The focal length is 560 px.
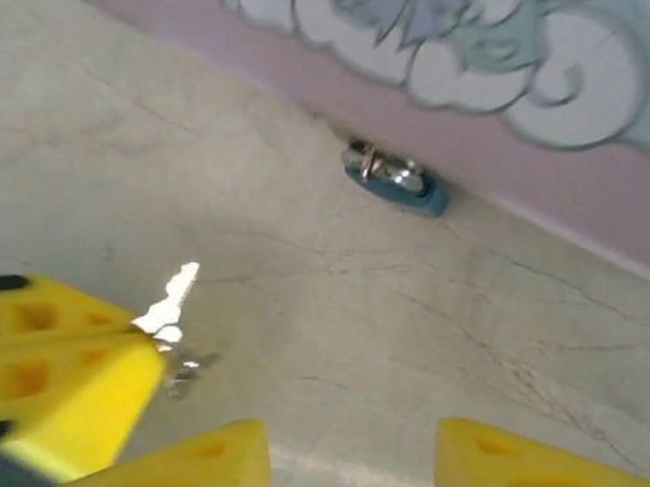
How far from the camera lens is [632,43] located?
80 millimetres

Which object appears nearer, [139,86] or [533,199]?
[533,199]

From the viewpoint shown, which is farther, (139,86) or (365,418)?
(139,86)

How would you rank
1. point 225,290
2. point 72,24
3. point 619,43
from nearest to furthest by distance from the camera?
1. point 619,43
2. point 225,290
3. point 72,24

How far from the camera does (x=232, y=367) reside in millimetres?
185

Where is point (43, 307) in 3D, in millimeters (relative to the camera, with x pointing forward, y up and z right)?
(145, -16, -73)

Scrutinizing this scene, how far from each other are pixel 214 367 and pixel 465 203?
3.86 inches

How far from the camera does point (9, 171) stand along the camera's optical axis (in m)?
0.217

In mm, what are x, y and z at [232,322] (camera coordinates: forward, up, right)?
(185, -26, -30)

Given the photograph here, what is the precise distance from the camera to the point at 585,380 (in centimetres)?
14.9

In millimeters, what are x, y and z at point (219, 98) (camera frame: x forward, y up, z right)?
(187, 49, -35)

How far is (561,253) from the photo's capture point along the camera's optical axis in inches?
5.96

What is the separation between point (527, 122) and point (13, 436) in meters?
0.117

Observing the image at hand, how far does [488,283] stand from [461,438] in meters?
0.084

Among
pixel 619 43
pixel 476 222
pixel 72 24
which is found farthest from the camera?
pixel 72 24

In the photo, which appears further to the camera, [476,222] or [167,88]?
[167,88]

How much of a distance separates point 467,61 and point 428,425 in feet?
0.369

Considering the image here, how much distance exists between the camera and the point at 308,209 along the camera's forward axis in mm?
176

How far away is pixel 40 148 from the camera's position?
0.212 metres

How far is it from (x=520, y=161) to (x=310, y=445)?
4.85 inches

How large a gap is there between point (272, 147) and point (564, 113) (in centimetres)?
11.2

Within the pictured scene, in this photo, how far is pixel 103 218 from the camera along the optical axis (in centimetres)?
20.2

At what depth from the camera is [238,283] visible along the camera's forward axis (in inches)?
7.25
